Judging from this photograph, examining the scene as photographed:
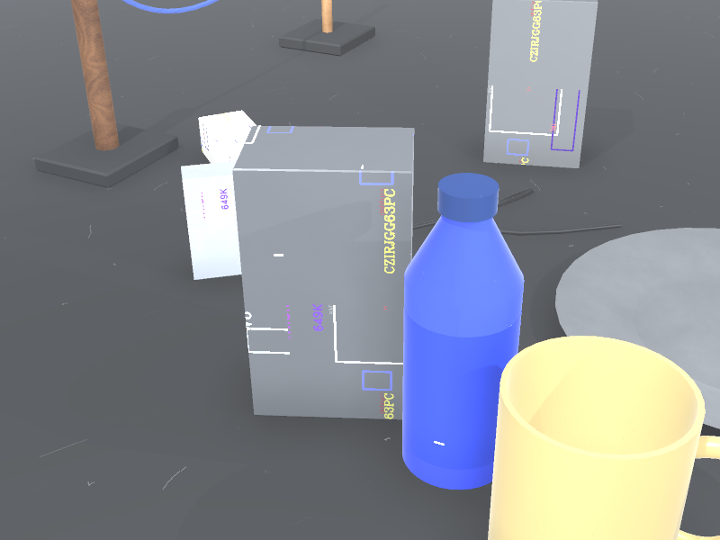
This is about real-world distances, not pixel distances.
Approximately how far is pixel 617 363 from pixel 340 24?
914 millimetres

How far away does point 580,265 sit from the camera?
706mm

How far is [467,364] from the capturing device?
0.48m

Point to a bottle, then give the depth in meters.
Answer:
(458, 337), 0.471 meters

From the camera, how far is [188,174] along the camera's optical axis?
2.264 ft

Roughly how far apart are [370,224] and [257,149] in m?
0.08

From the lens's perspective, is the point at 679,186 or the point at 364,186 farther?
the point at 679,186

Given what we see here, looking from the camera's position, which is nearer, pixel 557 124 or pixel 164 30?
pixel 557 124

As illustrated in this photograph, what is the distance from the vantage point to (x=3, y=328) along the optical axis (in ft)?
2.20

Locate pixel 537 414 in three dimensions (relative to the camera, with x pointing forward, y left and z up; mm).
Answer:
(485, -92, -75)

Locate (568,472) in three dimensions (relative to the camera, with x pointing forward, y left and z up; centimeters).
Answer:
(40.1, -8.9, -8.7)

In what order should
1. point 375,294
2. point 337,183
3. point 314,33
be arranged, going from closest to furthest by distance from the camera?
point 337,183 < point 375,294 < point 314,33

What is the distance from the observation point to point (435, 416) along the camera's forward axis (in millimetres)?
501

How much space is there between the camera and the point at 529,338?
0.65 meters

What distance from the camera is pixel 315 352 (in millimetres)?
554

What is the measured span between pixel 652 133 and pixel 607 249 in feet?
0.97

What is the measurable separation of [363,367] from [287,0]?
3.372 feet

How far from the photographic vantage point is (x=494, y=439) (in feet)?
1.68
